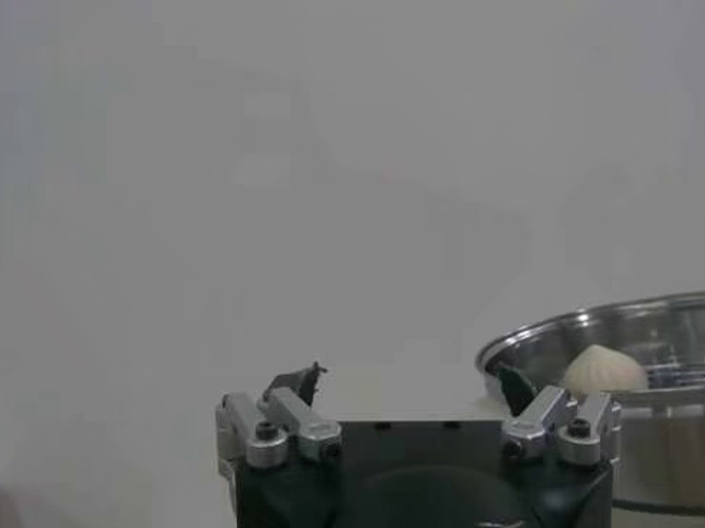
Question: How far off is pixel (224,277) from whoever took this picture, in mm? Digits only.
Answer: 663

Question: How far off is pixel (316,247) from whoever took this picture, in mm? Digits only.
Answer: 664

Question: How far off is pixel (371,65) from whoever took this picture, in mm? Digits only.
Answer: 649

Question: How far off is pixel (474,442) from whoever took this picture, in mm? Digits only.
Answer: 158

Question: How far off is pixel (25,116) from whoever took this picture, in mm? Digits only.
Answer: 640

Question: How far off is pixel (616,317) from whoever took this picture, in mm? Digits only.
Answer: 477

